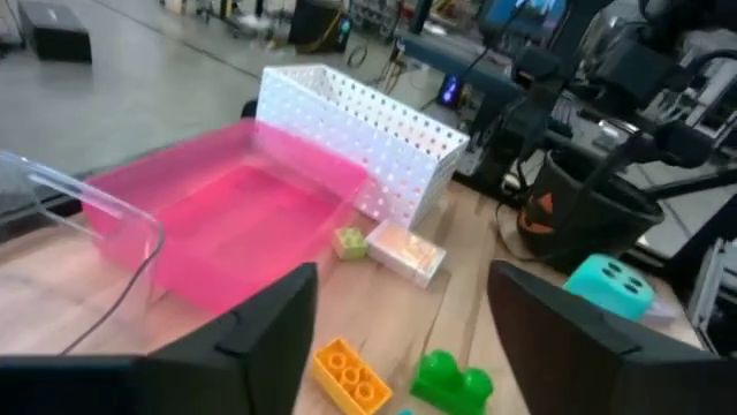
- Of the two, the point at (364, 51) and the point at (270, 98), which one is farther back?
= point at (364, 51)
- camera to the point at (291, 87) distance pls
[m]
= 0.503
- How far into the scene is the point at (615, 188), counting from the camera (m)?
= 0.595
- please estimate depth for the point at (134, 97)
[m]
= 2.509
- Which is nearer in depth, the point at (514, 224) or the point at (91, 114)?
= point at (514, 224)
